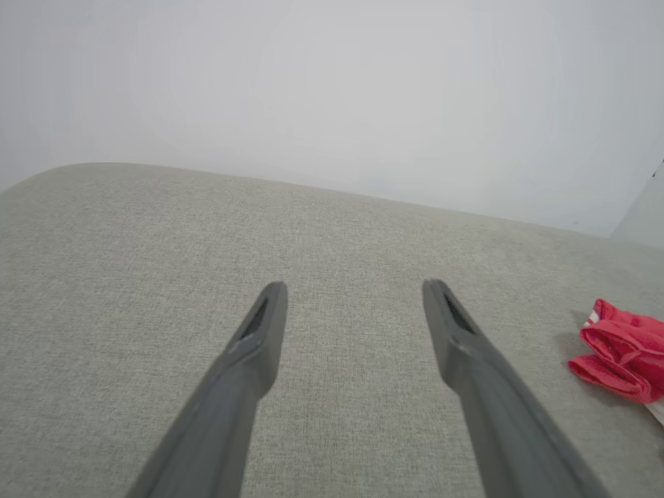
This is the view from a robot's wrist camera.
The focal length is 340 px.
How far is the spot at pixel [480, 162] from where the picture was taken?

roughly 628 mm

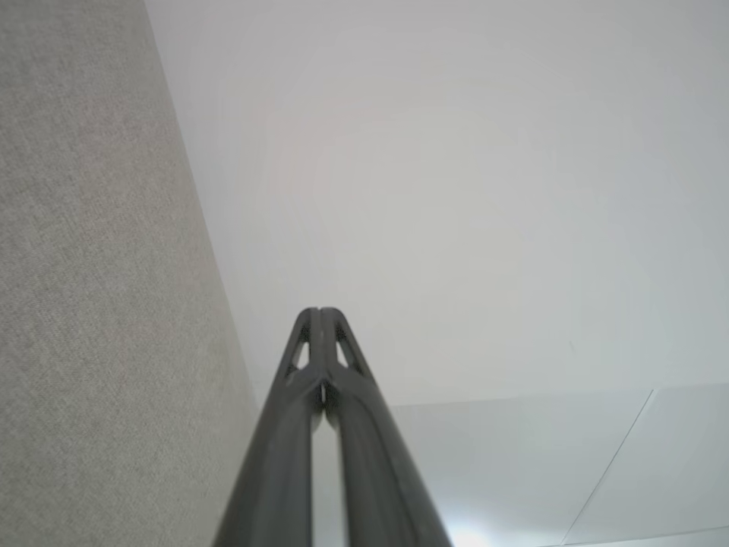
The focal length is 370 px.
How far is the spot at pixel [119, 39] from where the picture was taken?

roughly 243 mm

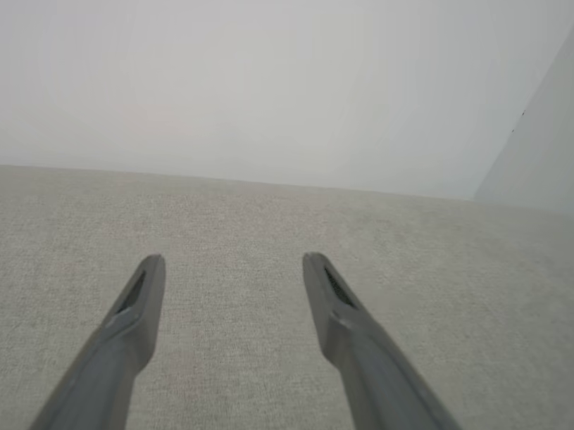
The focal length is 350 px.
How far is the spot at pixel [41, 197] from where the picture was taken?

roughly 319 mm

